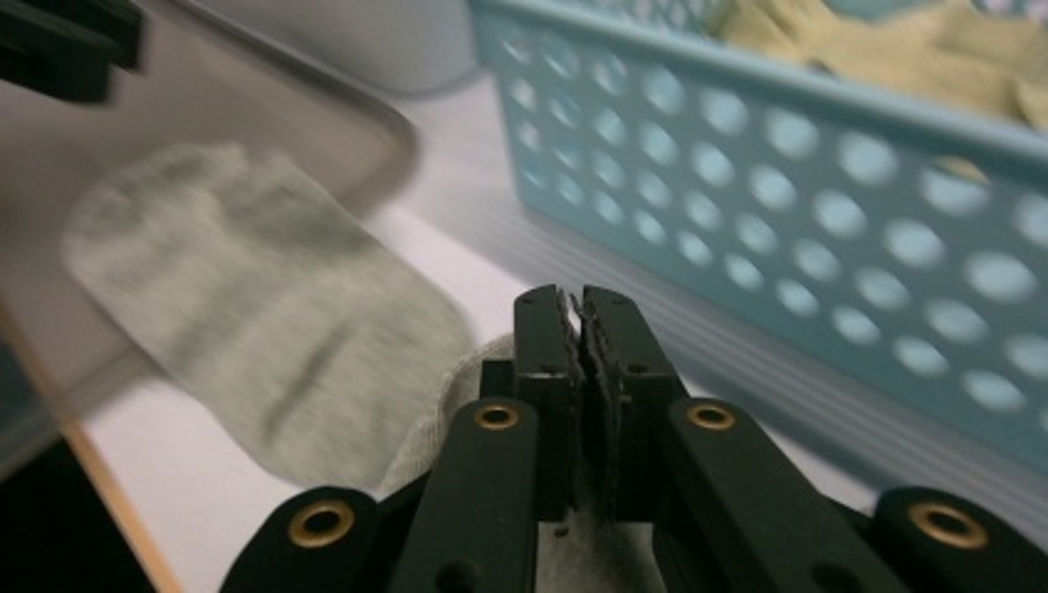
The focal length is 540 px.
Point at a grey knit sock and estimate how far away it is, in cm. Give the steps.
Position in the image: (292, 324)
Edges: (188, 389), (344, 211)
Size in pixels = sqrt((344 - 188)^2 + (389 - 211)^2) = 237 px
Actual size: about 7.5 cm
Depth = focal length * actual size / size in pixels = 540 * 7.5 / 237 = 17.1 cm
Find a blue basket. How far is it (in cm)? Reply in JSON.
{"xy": [831, 203], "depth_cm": 11.5}
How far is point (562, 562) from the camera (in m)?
0.087
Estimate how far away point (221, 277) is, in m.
0.182
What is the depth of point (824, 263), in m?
0.127
